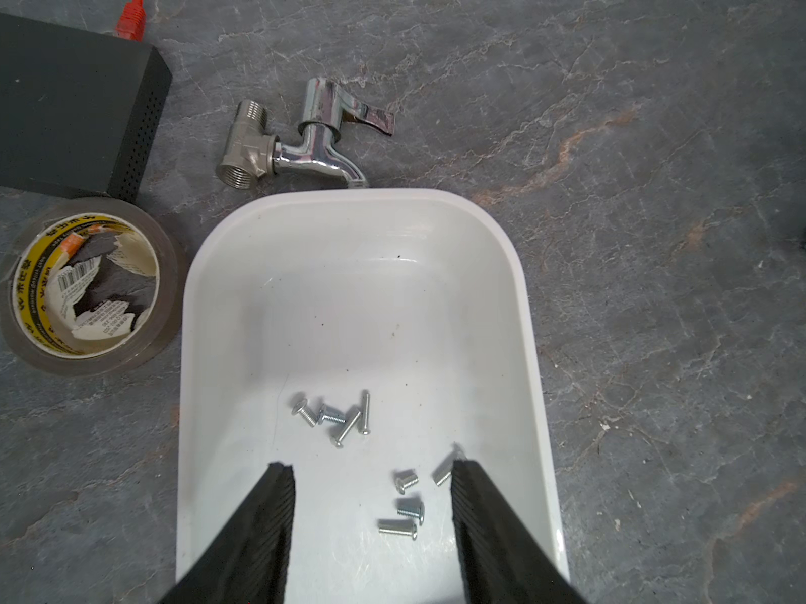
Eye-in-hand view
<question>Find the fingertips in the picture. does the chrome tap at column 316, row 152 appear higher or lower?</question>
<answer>higher</answer>
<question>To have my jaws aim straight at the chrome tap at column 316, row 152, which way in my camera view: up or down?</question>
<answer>up</answer>
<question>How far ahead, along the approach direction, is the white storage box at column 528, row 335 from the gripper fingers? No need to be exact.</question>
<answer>roughly 3 inches</answer>
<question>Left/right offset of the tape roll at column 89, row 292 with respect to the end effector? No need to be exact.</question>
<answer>left: 7 inches</answer>
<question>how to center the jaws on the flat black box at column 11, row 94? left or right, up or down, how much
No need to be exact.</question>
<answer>left: 9 inches, up: 4 inches</answer>
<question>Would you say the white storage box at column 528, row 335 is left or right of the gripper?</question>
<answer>right</answer>
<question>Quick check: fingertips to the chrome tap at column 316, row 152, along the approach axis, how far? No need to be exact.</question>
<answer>roughly 7 inches</answer>
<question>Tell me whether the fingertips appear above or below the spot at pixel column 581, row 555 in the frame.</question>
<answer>above</answer>
